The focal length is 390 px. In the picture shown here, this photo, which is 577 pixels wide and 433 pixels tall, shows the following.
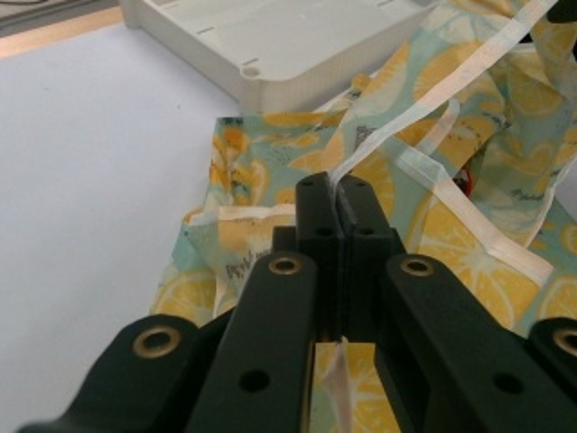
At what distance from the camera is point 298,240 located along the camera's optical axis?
8.6 cm

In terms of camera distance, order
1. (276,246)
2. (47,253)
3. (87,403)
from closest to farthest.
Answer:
1. (87,403)
2. (276,246)
3. (47,253)

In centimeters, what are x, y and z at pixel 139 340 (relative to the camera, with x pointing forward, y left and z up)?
(6.2, 2.3, -1.9)

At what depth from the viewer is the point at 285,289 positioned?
0.232ft

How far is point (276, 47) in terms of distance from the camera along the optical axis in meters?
0.379

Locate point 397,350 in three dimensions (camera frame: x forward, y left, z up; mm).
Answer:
(74, -21, -26)

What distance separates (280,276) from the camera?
0.075 m

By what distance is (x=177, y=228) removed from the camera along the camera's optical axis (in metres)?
0.248

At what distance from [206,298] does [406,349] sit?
150 millimetres

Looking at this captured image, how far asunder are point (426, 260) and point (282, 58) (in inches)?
13.10

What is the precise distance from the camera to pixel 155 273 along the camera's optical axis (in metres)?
0.228

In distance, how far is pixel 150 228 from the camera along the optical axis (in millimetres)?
245

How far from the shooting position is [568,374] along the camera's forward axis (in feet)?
0.172

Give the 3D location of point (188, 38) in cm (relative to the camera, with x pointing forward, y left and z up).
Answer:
(32.2, 8.2, 14.6)

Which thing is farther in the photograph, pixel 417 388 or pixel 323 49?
pixel 323 49

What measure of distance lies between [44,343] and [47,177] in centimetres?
11.2

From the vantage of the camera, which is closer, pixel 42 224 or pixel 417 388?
pixel 417 388

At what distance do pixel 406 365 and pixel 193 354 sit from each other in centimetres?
3.9

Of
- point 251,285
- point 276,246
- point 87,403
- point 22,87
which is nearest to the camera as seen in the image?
point 87,403

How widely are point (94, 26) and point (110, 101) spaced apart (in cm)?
12.0

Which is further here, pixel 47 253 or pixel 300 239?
pixel 47 253

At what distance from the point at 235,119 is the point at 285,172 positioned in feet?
0.183

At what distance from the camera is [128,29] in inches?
14.42
